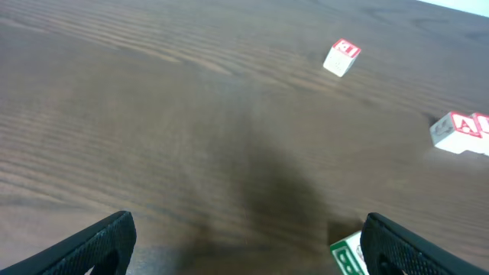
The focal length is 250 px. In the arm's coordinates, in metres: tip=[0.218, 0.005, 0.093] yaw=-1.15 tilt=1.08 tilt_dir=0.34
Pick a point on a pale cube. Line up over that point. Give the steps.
Pale cube: pixel (345, 249)
Where the gripper would land: (221, 266)
Gap right in the image ≈ 0.085 m
Gap up in the image ≈ 0.010 m
Image right, in the arm's axes = (cos(yaw), sin(yaw)) = (cos(-1.15), sin(-1.15)) = (0.408, -0.913)
Image up, in the arm's axes = (-sin(yaw), cos(yaw)) = (0.913, 0.408)
Move = gap right * image right + gap up * image up = 0.085 * (0.408, -0.913) + 0.010 * (0.913, 0.408) = (0.044, -0.074) m
Goal = tip + move = (0.218, 0.005) + (0.044, -0.074) = (0.262, -0.069) m
Length of the move = sqrt(0.044^2 + (-0.074)^2) = 0.086 m
Lined up already (within 0.02 m)? 0.086 >= 0.02, so no
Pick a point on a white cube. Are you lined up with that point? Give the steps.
White cube: pixel (344, 52)
Where the gripper would land: (221, 266)
Gap right in the image ≈ 0.132 m
Gap up in the image ≈ 0.236 m
Image right, in the arm's axes = (cos(yaw), sin(yaw)) = (cos(-1.15), sin(-1.15)) = (0.408, -0.913)
Image up, in the arm's axes = (-sin(yaw), cos(yaw)) = (0.913, 0.408)
Move = gap right * image right + gap up * image up = 0.132 * (0.408, -0.913) + 0.236 * (0.913, 0.408) = (0.269, -0.024) m
Goal = tip + move = (0.218, 0.005) + (0.269, -0.024) = (0.487, -0.019) m
Length of the move = sqrt(0.269^2 + (-0.024)^2) = 0.270 m
Lined up (within 0.02 m)? 0.270 >= 0.02, so no
